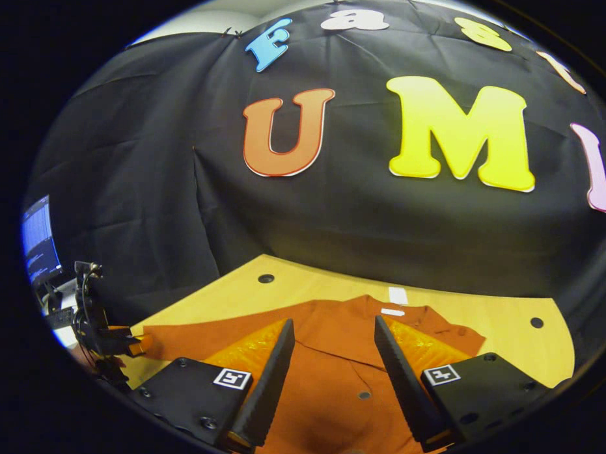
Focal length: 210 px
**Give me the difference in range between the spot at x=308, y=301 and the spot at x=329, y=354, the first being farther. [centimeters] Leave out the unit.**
18.6

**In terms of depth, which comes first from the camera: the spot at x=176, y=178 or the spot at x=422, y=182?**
spot at x=422, y=182

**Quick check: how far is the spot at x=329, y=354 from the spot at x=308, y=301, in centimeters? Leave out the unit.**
19.8

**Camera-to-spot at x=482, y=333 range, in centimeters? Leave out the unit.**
28.8

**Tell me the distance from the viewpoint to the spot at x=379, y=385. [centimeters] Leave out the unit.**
24.3

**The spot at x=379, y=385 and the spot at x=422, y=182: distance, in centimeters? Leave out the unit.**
48.4

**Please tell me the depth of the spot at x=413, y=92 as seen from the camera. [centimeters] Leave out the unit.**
34.6

